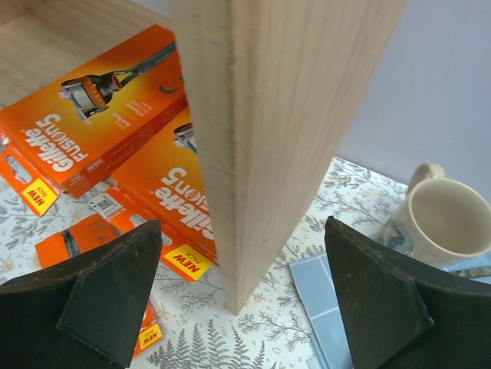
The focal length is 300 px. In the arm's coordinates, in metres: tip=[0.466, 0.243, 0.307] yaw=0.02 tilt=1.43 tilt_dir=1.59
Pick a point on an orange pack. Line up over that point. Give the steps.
Orange pack: at (84, 123)
Going straight down, the gripper lands at: (241, 319)
Offset right in the picture: about -0.131 m
Offset up in the picture: about 0.112 m
Picture right, in the arm's axes = (cos(yaw), sin(yaw)) = (cos(0.02), sin(0.02)) = (1.000, 0.020)
Picture up, in the arm's axes = (-sin(yaw), cos(yaw)) = (-0.020, 1.000)
Move = offset right * picture right + offset up * picture up = -0.131 * (1.000, 0.020) + 0.112 * (-0.020, 1.000) = (-0.133, 0.109) m
New position = tip + move = (0.466, 0.243) + (-0.133, 0.109) = (0.333, 0.352) m
Length of the move = sqrt((-0.133)^2 + 0.109^2) = 0.172 m
Lined up to begin with (within 0.02 m)? 0.172 >= 0.02, so no
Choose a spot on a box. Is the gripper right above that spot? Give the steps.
Box: at (90, 234)
Going straight down, the gripper lands at: (241, 319)
Offset right in the picture: about -0.213 m
Offset up in the picture: about 0.104 m
Picture right, in the arm's axes = (cos(yaw), sin(yaw)) = (cos(0.02), sin(0.02)) = (1.000, 0.020)
Picture up, in the arm's axes = (-sin(yaw), cos(yaw)) = (-0.020, 1.000)
Move = offset right * picture right + offset up * picture up = -0.213 * (1.000, 0.020) + 0.104 * (-0.020, 1.000) = (-0.215, 0.100) m
New position = tip + move = (0.466, 0.243) + (-0.215, 0.100) = (0.251, 0.343) m
Length of the move = sqrt((-0.215)^2 + 0.100^2) = 0.237 m
Lined up (within 0.02 m)? 0.237 >= 0.02, so no
